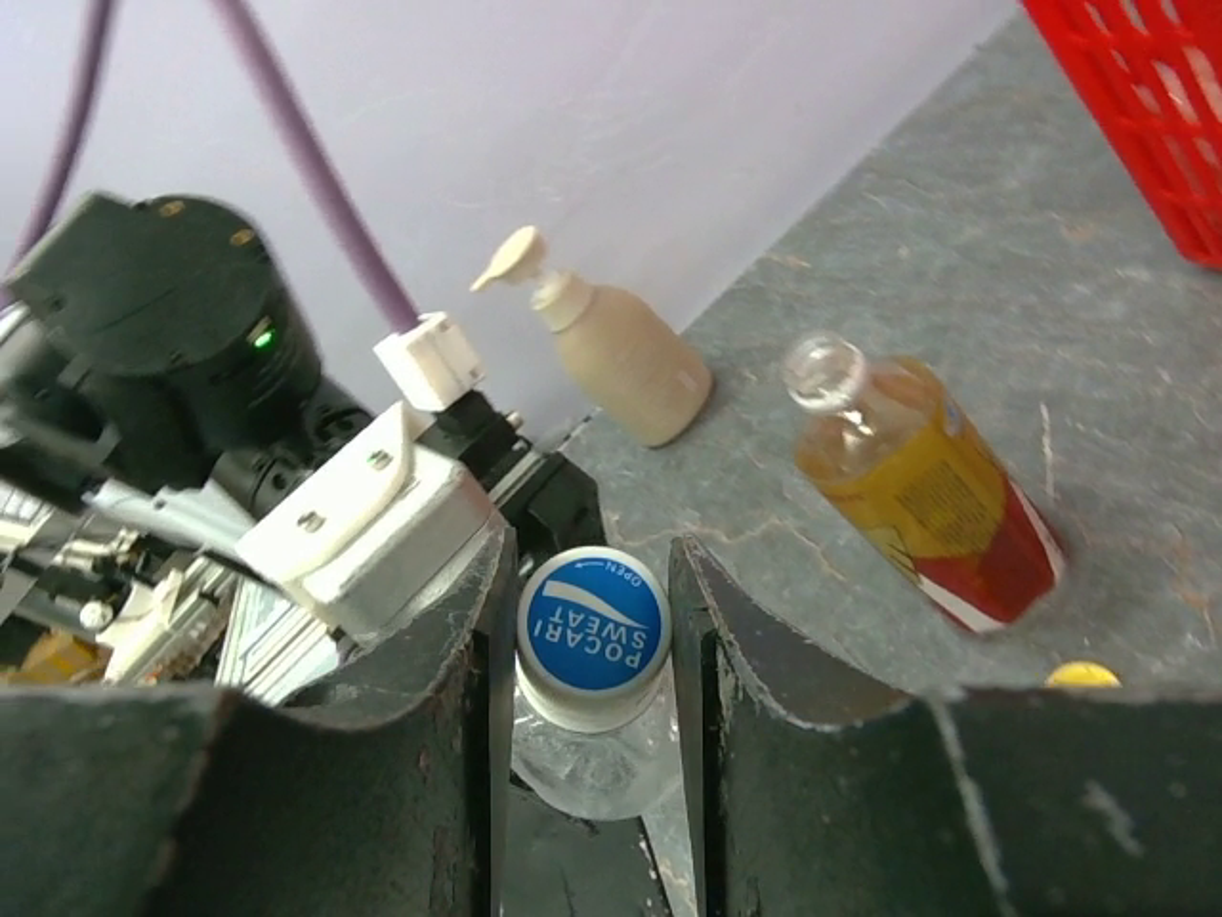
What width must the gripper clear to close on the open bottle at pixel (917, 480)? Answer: About 6.3 cm, judging by the image.
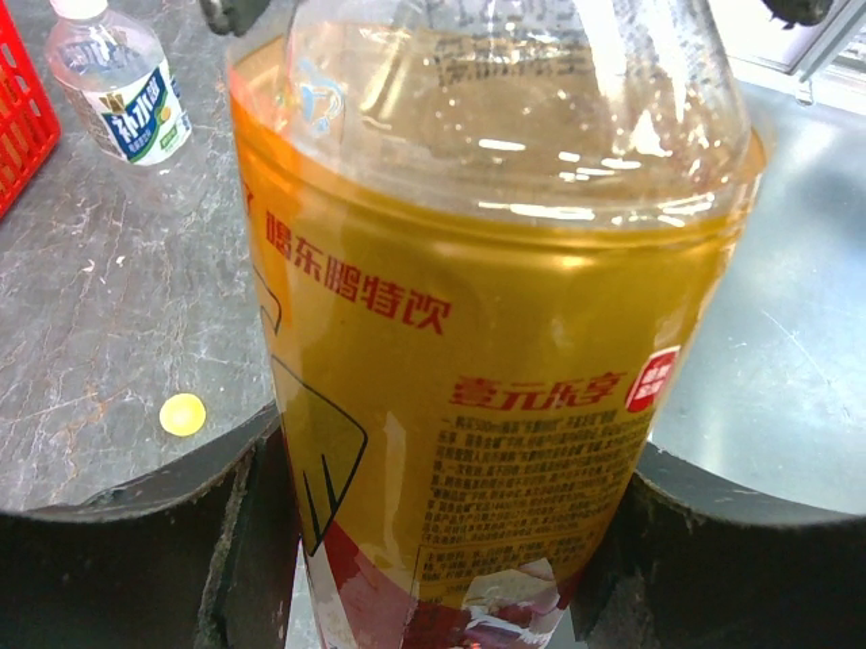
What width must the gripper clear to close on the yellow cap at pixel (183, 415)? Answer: About 3.5 cm, judging by the image.
